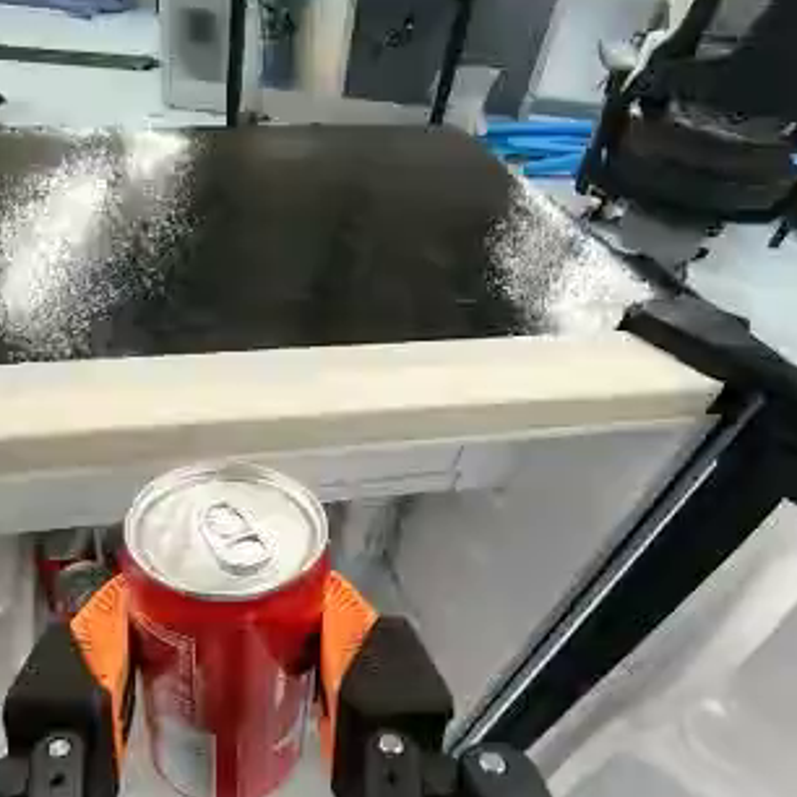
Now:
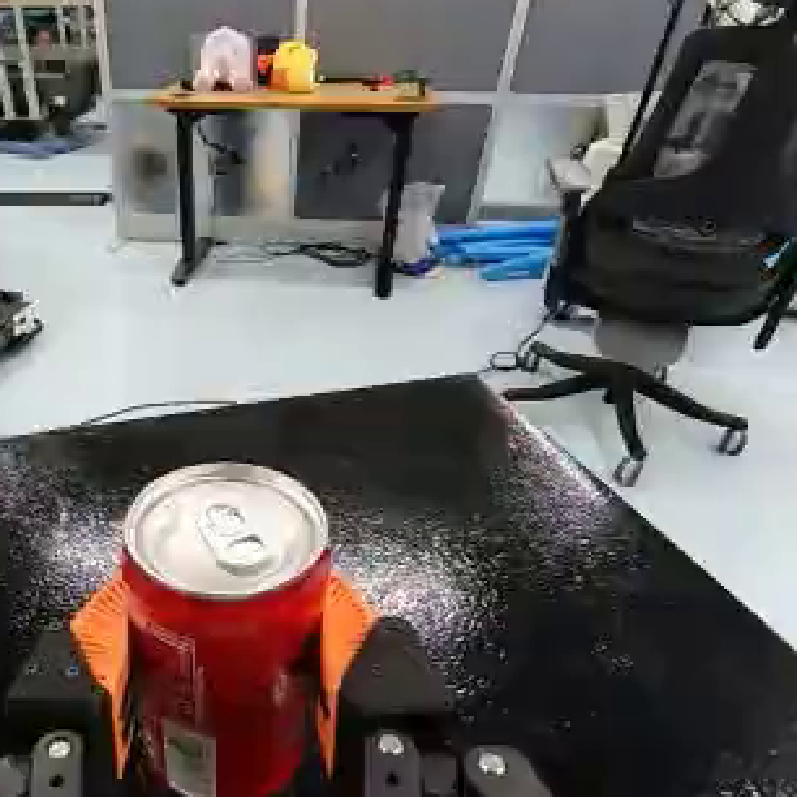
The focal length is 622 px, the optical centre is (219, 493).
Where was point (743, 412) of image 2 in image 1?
[749, 315]
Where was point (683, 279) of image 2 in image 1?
[710, 168]
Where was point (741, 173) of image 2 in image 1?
[775, 60]
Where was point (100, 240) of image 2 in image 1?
[143, 106]
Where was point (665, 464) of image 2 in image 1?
hidden
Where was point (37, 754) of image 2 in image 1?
on the gripper
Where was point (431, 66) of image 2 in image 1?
out of view
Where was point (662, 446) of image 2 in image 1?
hidden
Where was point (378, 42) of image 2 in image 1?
out of view
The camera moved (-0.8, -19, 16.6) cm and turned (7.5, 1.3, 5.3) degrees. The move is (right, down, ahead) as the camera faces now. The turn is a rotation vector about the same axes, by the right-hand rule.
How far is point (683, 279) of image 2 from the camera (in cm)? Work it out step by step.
In image 1: (710, 168)
Lens distortion: small
Without the rotation = (710, 168) rotated by (-7.5, -1.3, -5.3) degrees = (633, 231)
Shift in x = 633 - 683 = -50 px
Pixels from centre = 633 - 219 = 414 px
Depth = (focal length × move right - pixels from centre × move ahead) / shift = (622 × (-0.8) - 414 × 16.6) / (-50) = (-497.6 - 6872.4) / (-50) = -7370 / (-50) = 147.4 cm
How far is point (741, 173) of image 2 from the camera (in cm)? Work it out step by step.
In image 1: (775, 60)
Lens distortion: too large to triangulate
Depth by eye ≈ 129.5 cm
